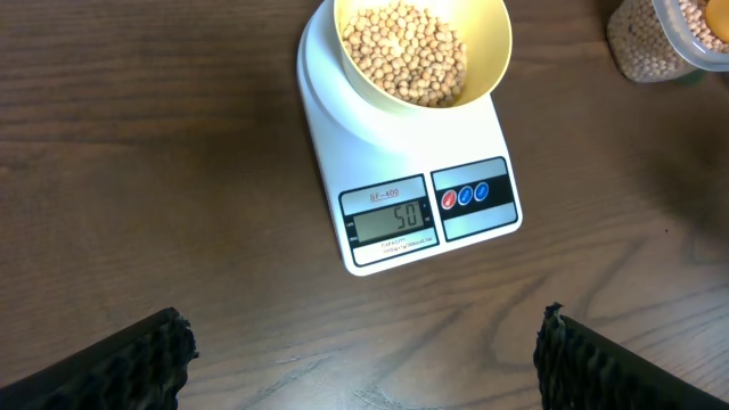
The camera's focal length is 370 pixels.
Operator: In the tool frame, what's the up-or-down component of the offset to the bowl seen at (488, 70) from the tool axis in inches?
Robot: up: 2 inches
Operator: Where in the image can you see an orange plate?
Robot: not visible
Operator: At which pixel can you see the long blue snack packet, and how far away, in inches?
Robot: not in this picture
